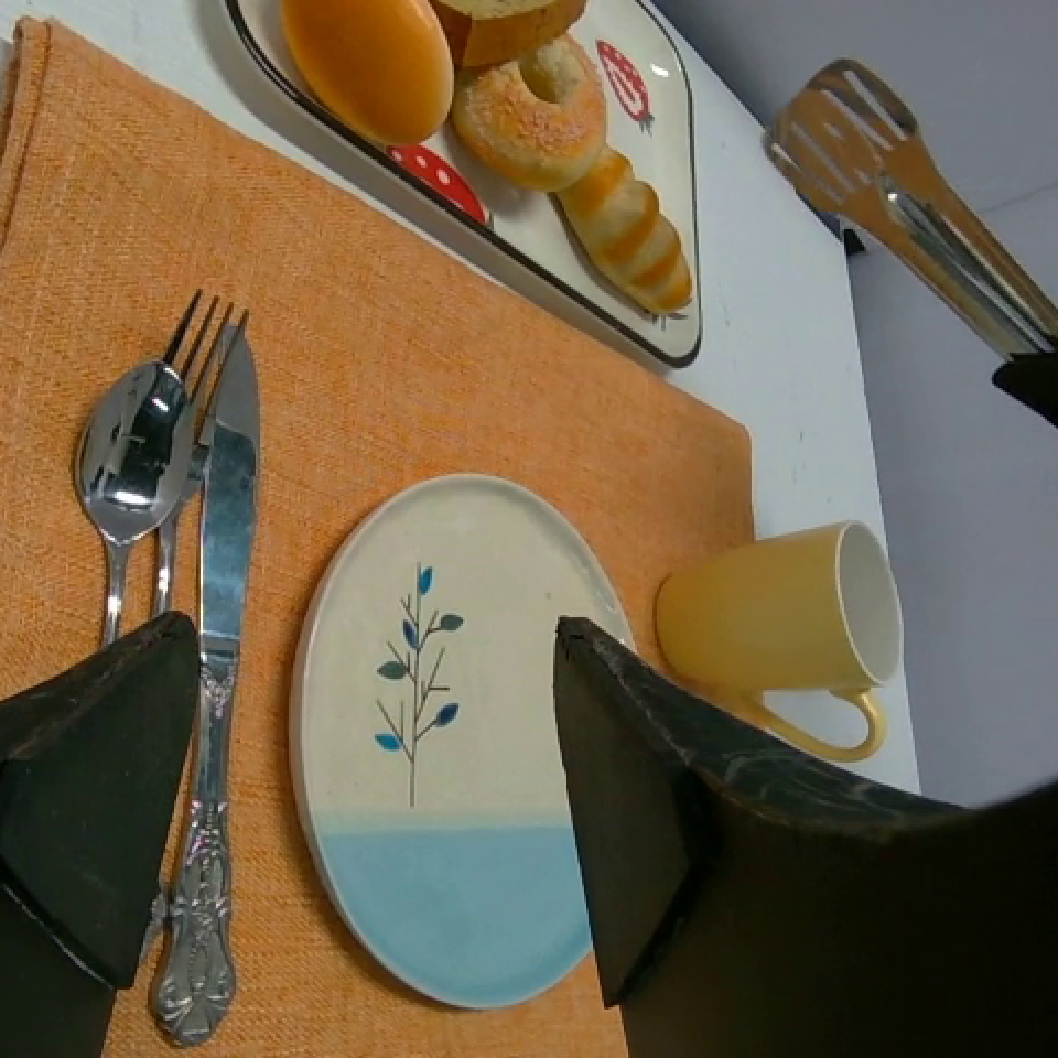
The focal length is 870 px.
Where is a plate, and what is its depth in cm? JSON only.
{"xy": [424, 737], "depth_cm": 32.7}
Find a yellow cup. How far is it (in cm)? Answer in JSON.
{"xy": [796, 611], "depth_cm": 40.5}
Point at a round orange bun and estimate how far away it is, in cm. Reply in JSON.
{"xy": [373, 56], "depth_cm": 34.3}
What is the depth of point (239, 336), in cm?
28.6
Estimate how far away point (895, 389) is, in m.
0.854
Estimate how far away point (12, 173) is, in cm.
25.0
